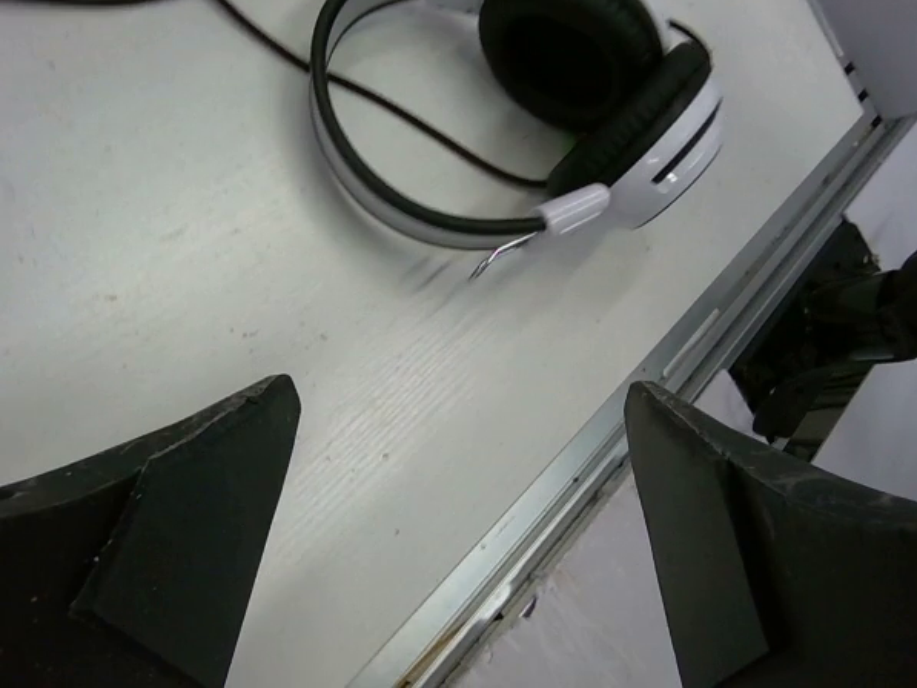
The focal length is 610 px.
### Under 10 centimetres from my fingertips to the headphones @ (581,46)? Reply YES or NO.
NO

